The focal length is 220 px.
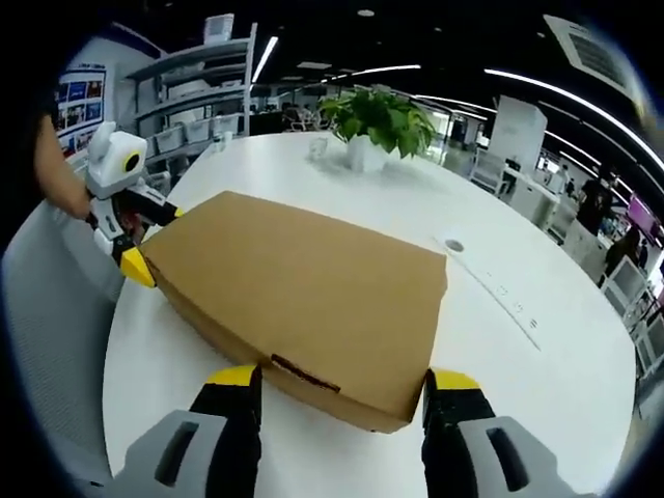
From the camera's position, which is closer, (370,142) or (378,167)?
(370,142)

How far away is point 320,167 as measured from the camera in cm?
68.7

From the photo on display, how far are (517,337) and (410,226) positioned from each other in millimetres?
291

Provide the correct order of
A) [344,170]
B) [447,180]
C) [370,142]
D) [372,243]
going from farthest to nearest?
1. [447,180]
2. [344,170]
3. [370,142]
4. [372,243]

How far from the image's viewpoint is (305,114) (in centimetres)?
435.0

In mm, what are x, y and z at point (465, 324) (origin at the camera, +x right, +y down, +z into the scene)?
(161, 75, 247)

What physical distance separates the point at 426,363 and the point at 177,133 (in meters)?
2.614

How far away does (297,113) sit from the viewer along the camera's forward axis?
4186 millimetres

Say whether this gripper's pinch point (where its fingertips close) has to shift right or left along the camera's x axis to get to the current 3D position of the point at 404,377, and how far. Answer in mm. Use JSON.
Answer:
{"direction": "right", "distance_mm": 21}

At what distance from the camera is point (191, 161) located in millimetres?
2430

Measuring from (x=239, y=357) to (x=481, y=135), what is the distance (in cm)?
618.2

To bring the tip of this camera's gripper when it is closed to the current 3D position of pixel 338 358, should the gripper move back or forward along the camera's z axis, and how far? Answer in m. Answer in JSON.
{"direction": "back", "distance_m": 0.024}

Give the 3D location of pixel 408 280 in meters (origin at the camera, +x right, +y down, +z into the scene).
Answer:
(0.048, 0.010, 0.153)

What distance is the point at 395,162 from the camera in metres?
0.873

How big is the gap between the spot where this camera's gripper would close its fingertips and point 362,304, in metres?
0.033

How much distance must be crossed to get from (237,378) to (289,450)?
10.7 cm

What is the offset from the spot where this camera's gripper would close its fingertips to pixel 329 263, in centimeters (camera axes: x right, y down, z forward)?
(-2.0, -5.8, 3.2)

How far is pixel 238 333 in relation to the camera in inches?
4.25

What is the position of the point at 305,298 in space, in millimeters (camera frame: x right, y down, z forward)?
(-22, 19, 132)

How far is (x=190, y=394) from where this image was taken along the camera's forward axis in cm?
14.7

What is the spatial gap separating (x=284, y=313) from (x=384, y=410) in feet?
0.247

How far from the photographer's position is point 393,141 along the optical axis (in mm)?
565

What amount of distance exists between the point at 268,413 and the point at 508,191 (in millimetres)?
3500

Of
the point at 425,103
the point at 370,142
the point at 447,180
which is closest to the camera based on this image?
the point at 370,142

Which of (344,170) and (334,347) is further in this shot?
(344,170)

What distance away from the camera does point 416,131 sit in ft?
1.725

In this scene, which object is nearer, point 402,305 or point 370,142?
point 402,305
